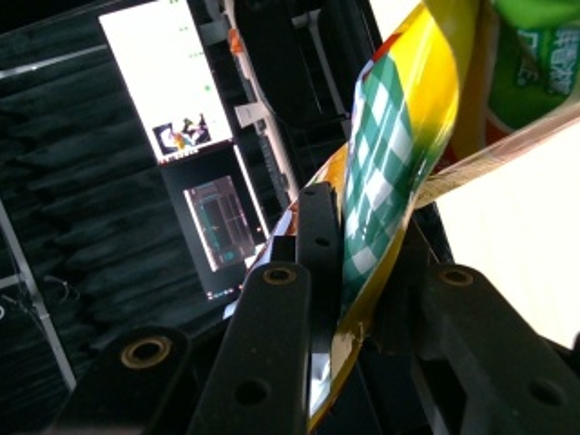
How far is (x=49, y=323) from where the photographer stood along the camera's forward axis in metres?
2.109

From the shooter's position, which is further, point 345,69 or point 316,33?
point 316,33

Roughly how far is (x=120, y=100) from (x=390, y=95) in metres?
2.226

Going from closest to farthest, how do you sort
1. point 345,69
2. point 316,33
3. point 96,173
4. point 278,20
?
point 278,20 → point 345,69 → point 316,33 → point 96,173

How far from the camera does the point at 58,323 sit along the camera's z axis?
2.122 meters

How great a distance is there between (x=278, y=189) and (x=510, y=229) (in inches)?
51.82

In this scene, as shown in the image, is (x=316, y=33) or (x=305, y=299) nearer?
(x=305, y=299)

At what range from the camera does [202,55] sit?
5.314 ft

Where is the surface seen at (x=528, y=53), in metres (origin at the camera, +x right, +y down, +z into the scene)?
(0.042, -0.029, 0.066)

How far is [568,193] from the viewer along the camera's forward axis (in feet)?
1.054

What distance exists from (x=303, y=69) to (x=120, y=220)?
1.371 m

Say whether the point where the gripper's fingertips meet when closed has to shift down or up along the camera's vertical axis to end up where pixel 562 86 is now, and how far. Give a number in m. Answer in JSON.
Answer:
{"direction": "up", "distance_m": 0.026}

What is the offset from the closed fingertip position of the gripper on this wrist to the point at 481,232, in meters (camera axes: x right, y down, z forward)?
(0.225, 0.018, 0.373)

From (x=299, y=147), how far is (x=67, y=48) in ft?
4.173

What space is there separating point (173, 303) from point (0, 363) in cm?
91.7

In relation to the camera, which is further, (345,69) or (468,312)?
(345,69)

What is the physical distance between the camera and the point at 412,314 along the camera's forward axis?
0.268 ft

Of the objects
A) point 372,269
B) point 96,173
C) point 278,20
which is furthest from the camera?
point 96,173

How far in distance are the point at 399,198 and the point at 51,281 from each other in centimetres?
240.4

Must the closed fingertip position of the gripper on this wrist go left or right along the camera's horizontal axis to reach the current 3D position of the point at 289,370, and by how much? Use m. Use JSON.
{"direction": "left", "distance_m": 0.018}

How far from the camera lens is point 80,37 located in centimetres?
203.8

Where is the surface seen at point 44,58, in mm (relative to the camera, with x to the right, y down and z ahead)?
(-1222, -794, 2049)

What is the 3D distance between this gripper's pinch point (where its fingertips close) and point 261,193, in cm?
168.1

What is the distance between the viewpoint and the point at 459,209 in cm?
51.8

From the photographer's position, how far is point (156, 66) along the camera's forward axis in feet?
5.331

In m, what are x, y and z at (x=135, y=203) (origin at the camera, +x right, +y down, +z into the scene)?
(-0.788, -0.070, 2.077)

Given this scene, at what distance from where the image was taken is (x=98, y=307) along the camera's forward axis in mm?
2120
